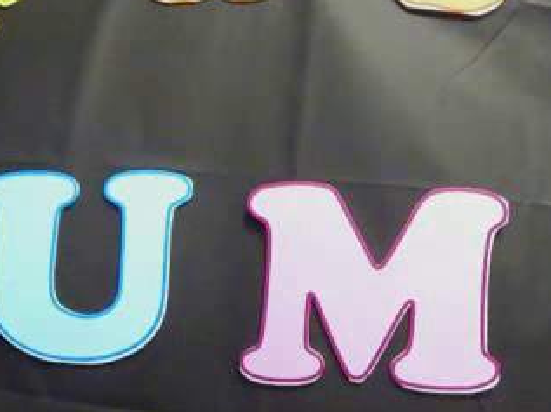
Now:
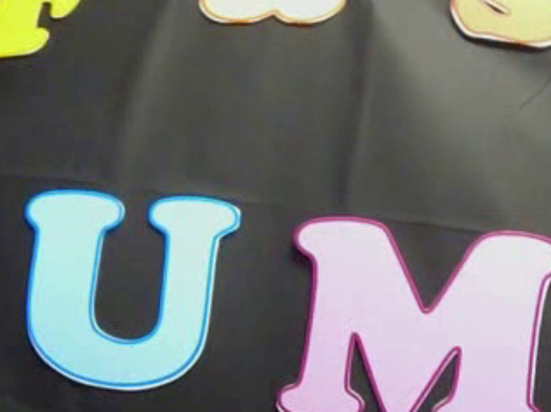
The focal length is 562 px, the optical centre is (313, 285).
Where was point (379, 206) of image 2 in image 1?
[328, 169]
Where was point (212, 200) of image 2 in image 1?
[165, 173]
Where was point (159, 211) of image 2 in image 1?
[113, 186]
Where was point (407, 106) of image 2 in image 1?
[349, 75]
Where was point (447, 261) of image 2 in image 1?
[396, 219]
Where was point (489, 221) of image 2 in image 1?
[434, 179]
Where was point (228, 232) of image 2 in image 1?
[182, 202]
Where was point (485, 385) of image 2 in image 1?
[440, 336]
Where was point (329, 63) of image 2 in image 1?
[273, 37]
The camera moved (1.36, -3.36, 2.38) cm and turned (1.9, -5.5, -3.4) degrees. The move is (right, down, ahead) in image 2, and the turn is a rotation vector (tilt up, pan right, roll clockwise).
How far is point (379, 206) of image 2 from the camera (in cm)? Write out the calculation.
In image 1: (328, 169)
Lens distortion: too large to triangulate
Estimated depth ≈ 75.3 cm
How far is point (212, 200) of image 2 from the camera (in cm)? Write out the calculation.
In image 1: (165, 173)
Lens distortion: too large to triangulate
Estimated depth ≈ 77.5 cm
